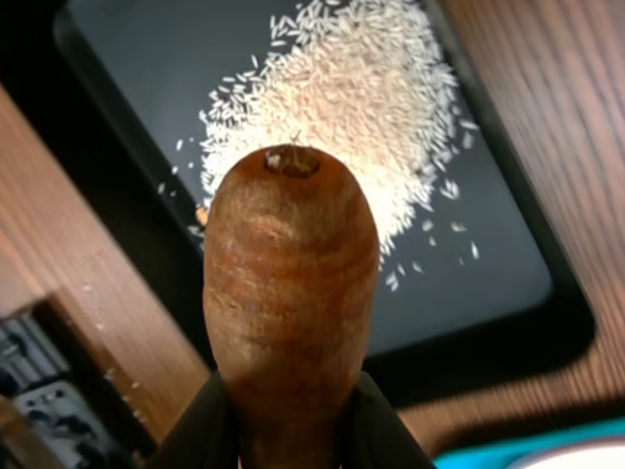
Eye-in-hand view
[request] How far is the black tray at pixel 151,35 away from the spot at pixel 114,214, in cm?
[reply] Roughly 9.2 cm.
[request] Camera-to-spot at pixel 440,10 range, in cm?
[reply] Depth: 19.6 cm.
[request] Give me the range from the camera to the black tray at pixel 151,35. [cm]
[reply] It's about 22.9 cm away.
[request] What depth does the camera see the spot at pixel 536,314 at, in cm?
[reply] Somewhere near 23.8 cm.
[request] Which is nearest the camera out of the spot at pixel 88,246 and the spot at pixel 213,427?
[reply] The spot at pixel 213,427.
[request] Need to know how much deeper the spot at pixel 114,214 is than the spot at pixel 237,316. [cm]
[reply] That's about 17.5 cm.
